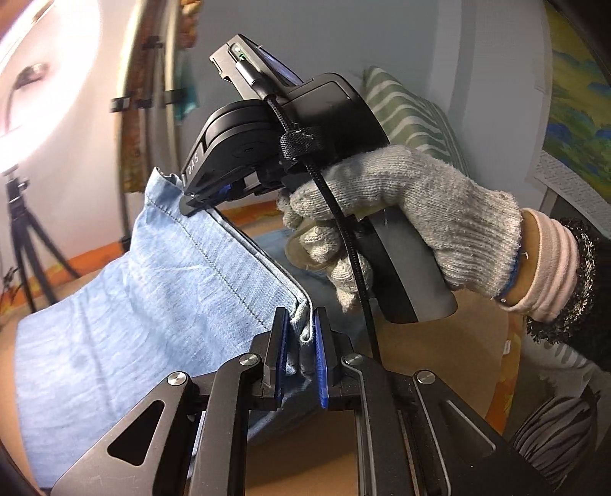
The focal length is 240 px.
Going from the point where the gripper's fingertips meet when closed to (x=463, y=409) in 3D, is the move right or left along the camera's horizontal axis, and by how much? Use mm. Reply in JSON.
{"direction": "right", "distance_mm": 47}

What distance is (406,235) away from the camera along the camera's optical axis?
0.392 feet

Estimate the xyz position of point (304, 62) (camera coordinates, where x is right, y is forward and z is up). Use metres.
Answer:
(0.006, 0.413, 0.441)

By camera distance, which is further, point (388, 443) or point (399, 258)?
point (399, 258)

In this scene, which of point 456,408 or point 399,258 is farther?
point 399,258

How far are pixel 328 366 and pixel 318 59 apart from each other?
61.6cm

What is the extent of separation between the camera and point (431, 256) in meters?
0.12

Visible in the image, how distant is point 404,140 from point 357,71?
25.2 centimetres

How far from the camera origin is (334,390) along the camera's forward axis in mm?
65

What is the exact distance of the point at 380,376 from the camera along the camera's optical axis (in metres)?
0.06

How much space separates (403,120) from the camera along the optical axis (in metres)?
0.46

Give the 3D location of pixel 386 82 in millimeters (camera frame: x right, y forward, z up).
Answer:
(217, 464, 442)

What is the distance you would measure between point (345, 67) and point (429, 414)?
686 mm

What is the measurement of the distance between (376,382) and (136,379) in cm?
17.9

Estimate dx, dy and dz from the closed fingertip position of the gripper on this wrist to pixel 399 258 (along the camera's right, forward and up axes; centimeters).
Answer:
(5.3, -1.0, 3.2)

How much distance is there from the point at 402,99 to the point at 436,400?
62.6 centimetres

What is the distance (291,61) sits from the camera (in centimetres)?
39.6

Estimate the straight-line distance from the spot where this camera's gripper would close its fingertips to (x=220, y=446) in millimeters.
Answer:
95

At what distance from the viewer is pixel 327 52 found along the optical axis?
0.42 metres

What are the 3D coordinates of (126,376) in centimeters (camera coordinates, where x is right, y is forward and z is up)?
(-14.1, 13.0, -9.9)

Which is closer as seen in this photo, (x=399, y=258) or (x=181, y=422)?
(x=181, y=422)

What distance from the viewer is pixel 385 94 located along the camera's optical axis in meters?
0.47

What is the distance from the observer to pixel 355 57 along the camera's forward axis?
463 mm
